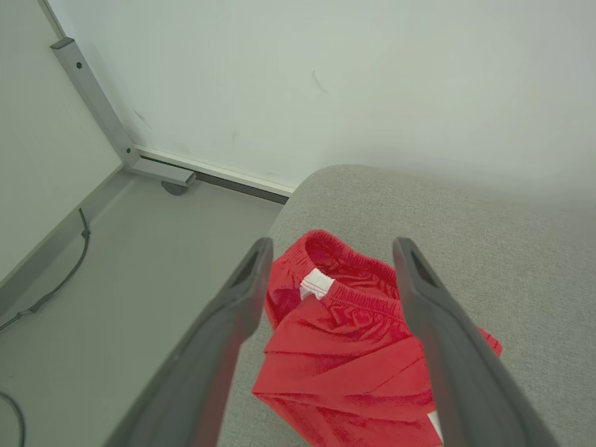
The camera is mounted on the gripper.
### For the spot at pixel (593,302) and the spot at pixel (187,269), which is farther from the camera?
The spot at pixel (187,269)

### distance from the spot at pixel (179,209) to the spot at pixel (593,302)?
749 mm

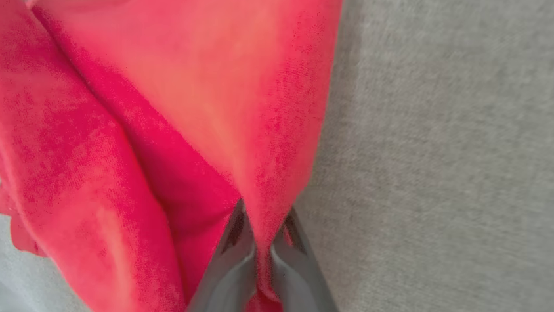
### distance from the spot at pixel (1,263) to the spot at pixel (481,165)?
341 mm

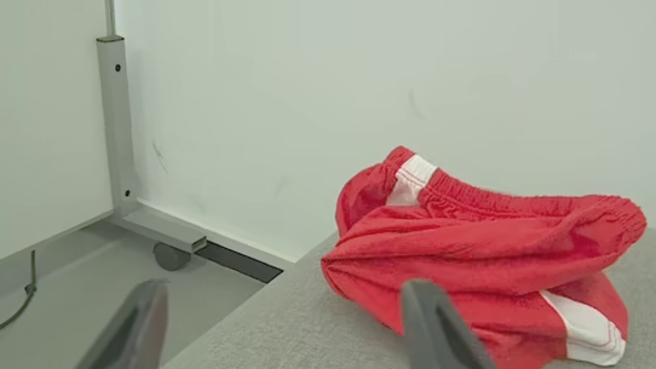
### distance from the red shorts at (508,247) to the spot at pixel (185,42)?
676 mm

